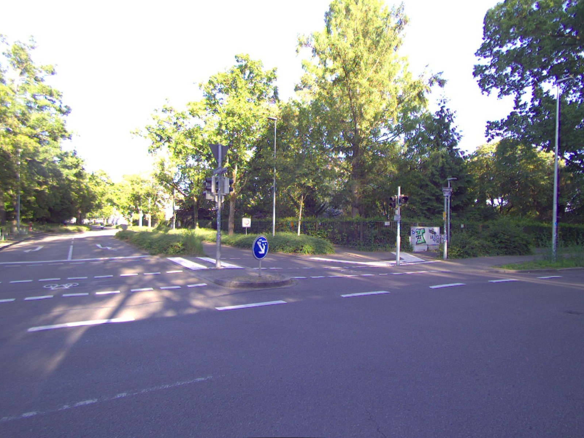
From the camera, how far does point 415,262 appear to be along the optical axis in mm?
16317

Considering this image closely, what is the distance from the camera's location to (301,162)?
21.2 meters

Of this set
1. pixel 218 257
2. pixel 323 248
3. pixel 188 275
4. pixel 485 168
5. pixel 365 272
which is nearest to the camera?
pixel 188 275

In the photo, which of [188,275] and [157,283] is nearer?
[157,283]

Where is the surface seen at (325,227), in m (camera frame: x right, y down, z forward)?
(2.45, 0.59, 26.28)

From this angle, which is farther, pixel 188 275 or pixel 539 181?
pixel 539 181

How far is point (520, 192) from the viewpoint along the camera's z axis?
146ft

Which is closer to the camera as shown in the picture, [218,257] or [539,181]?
[218,257]

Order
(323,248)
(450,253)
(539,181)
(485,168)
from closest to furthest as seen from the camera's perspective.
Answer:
1. (450,253)
2. (323,248)
3. (539,181)
4. (485,168)

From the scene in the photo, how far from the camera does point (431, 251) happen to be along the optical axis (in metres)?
20.3

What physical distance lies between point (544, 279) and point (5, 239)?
2956cm

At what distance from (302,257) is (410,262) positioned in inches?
195

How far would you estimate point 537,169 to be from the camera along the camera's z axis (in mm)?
40325

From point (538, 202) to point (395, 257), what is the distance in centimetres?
4127

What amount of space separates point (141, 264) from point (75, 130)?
42407mm

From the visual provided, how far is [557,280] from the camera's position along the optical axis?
11.1 meters

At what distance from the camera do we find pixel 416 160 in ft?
81.6

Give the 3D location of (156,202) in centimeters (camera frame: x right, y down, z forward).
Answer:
(-2497, -301, 6594)

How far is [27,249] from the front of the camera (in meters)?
18.1

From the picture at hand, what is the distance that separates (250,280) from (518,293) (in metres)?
6.49

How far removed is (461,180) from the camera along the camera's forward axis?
27.8 metres

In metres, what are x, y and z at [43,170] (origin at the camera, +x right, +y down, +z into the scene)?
(-32.31, -6.02, 46.15)

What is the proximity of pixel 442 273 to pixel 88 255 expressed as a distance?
1432 centimetres
